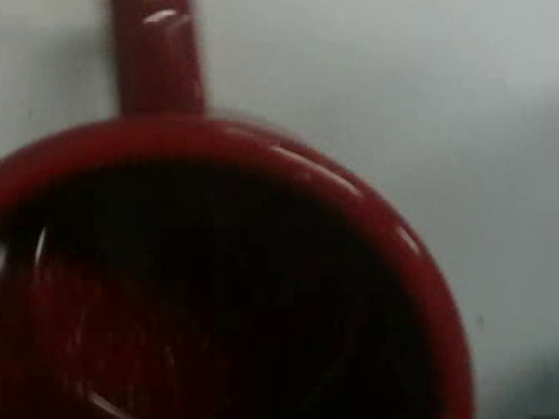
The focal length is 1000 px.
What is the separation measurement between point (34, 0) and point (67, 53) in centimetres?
1.3

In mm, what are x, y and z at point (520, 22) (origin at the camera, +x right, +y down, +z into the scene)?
(52, -41, 224)

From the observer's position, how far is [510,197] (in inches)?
9.12

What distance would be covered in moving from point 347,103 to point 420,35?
0.02 metres

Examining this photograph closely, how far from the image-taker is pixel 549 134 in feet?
0.75

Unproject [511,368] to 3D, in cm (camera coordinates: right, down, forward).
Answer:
(5.6, 3.8, 24.0)

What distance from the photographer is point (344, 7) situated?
223 mm

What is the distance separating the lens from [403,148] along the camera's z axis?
22.9cm

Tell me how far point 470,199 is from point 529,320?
1.30 inches

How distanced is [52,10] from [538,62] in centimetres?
10.7

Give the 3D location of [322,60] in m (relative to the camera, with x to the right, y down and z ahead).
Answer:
(0.010, -0.033, 0.225)

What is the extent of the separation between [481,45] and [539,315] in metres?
0.07

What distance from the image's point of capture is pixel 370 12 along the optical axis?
0.732ft

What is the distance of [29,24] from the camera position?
0.22 metres

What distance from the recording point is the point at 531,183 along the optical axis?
0.23 metres

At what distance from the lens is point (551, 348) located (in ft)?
0.78

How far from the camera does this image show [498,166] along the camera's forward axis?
23.0 centimetres
